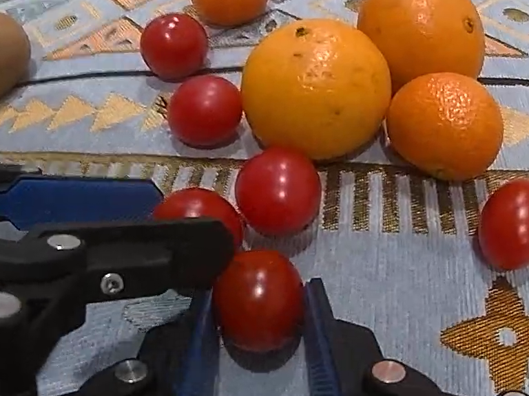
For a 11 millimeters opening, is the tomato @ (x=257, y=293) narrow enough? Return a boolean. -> False
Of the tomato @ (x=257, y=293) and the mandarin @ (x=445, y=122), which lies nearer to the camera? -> Pretty sure it's the tomato.
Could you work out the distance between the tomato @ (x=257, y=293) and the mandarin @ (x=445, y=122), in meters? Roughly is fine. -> Approximately 0.08 meters.
